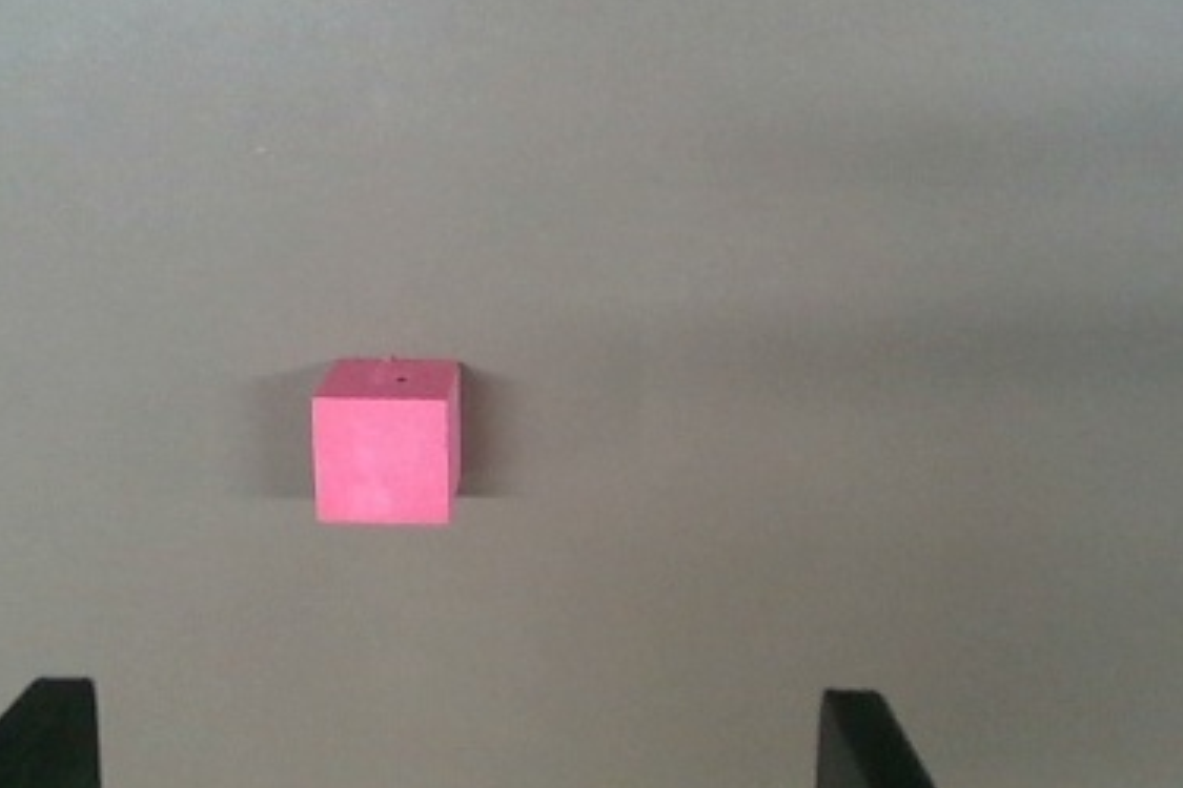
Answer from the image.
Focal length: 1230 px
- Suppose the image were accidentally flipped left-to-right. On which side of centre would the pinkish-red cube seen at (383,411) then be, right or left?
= right
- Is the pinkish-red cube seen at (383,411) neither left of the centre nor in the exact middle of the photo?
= no
